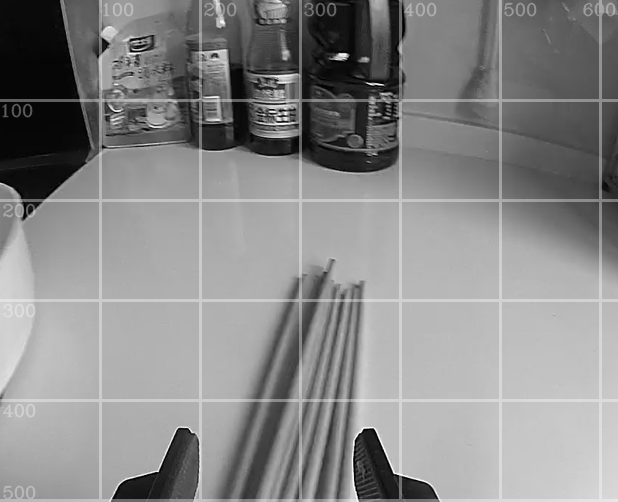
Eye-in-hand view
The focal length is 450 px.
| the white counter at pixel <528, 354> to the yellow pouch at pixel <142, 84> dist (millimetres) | 522 |
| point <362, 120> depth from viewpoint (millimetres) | 438 |
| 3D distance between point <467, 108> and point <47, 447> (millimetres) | 540 |
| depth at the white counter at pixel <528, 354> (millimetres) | 270 |
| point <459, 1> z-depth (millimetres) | 441 |
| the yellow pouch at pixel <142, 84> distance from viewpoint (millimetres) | 526 |
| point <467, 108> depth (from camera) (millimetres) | 510 |
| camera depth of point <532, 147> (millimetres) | 508 |
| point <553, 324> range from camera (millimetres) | 295 |
